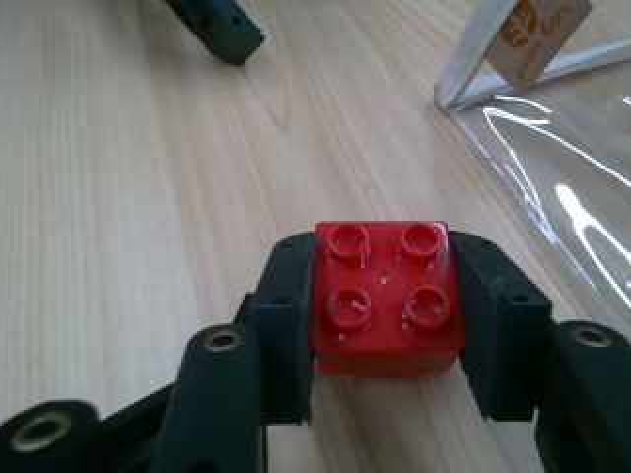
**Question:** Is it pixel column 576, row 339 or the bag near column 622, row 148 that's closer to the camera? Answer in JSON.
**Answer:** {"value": "pixel column 576, row 339"}

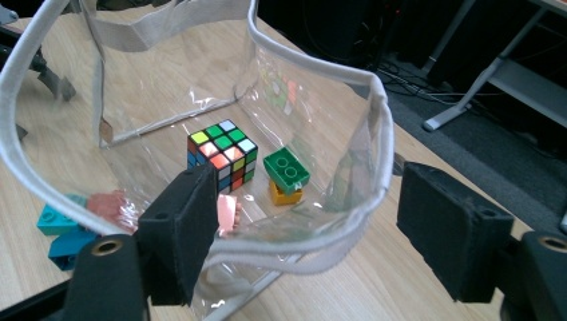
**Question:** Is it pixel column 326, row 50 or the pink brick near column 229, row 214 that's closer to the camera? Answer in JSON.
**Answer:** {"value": "pink brick near column 229, row 214"}

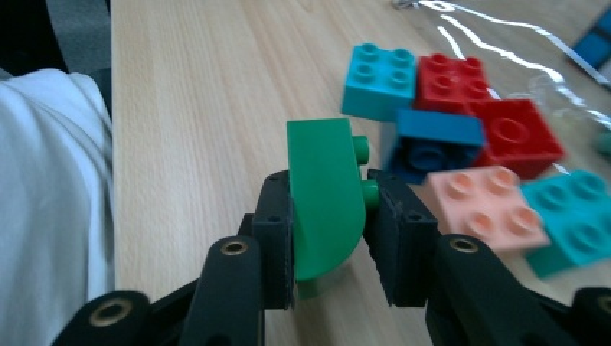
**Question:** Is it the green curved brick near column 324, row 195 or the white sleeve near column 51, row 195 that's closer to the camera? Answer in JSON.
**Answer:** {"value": "green curved brick"}

